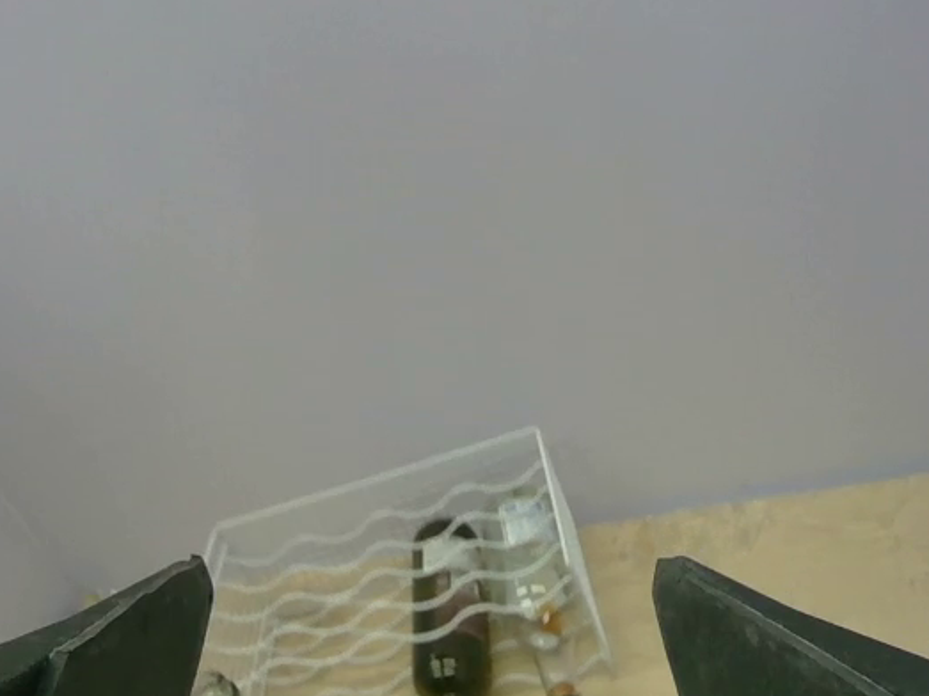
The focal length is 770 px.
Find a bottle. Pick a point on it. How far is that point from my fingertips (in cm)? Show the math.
Where the fingertips would meet: pixel (431, 567), depth ≈ 14.6 cm
Bottle: pixel (453, 659), depth ≈ 67.9 cm
Forward = object depth - fingertip depth = 67.9 - 14.6 = 53.3 cm
Right of the fingertips ≈ 1.1 cm
Down from the fingertips ≈ 21.3 cm
Distance = √(forward² + right² + down²) = √(53.3² + 1.1² + 21.3²) = 57.4 cm
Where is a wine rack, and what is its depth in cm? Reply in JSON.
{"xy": [306, 558], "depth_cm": 85.5}
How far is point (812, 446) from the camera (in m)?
0.776
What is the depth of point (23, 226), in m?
0.791
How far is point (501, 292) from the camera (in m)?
0.742
